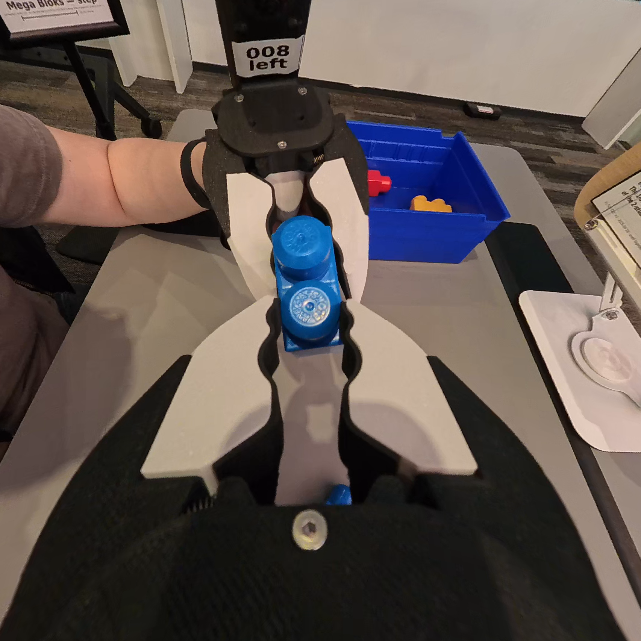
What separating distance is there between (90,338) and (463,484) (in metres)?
0.41

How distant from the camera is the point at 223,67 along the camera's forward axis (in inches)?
91.93

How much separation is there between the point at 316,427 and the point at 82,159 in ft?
1.30

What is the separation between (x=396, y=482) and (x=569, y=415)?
41.8 cm

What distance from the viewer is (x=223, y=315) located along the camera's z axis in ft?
1.25

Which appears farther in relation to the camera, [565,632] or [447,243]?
[447,243]

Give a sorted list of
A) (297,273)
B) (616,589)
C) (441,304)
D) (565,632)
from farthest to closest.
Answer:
(441,304) → (616,589) → (297,273) → (565,632)

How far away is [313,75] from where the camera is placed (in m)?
2.40

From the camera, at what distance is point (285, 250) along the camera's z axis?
134 mm

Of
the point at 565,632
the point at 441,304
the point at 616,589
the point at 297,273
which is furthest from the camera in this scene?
the point at 441,304

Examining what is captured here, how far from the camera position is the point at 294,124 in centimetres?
18.5

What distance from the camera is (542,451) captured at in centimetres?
34.1

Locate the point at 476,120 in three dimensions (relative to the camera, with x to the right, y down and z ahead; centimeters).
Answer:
(127.9, -164.6, 251.4)

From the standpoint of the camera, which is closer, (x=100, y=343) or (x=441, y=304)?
(x=100, y=343)

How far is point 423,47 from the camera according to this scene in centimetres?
226.3

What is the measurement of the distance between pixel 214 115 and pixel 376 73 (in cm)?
289.9

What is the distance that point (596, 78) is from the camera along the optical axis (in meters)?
2.47

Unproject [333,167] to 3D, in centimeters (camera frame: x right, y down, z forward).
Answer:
(0.8, -9.5, 18.6)

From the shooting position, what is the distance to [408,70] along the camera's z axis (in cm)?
237.7

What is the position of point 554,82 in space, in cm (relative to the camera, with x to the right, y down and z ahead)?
(188.3, -192.4, 247.4)

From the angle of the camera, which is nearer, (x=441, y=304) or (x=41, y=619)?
(x=41, y=619)

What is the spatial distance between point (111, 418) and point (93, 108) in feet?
2.87

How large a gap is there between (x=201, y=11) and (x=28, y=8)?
2.14 metres
